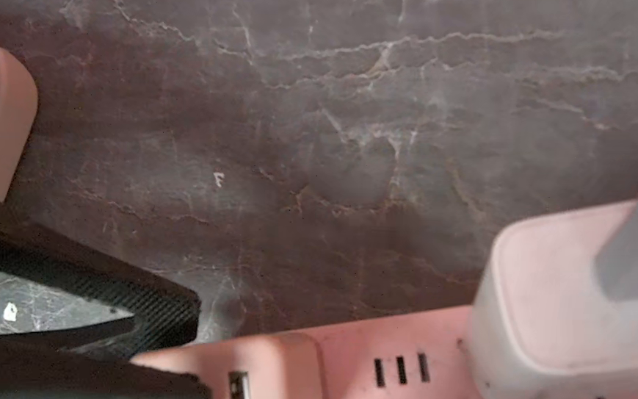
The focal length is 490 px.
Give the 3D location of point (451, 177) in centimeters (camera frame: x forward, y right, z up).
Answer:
(17.8, 4.6, 0.6)

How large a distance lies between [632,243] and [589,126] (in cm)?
11.3

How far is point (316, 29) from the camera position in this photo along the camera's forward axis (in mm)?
196

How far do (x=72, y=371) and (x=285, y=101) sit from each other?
0.130 m

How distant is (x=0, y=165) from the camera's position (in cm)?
19.8

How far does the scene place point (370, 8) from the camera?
0.194m

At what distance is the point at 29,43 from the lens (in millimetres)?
217

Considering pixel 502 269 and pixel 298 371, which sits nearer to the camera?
pixel 502 269

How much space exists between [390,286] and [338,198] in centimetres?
3.6

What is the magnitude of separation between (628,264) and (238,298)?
0.134 m

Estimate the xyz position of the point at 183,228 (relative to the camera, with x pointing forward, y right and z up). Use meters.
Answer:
(0.190, -0.053, -0.011)

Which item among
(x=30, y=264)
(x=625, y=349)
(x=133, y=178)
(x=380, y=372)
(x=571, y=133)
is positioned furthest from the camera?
(x=133, y=178)

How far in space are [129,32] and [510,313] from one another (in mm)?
187

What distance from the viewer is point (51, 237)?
109 millimetres

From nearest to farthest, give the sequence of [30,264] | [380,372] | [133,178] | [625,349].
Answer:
[625,349] → [30,264] → [380,372] → [133,178]

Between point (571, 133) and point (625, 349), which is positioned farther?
point (571, 133)

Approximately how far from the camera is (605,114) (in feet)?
0.571

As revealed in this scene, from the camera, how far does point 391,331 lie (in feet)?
0.470

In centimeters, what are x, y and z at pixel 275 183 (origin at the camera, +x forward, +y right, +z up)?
(18.8, -1.7, 0.5)

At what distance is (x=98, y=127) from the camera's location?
0.204 meters

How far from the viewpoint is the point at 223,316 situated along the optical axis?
0.181 metres

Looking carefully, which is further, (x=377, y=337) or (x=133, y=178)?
(x=133, y=178)
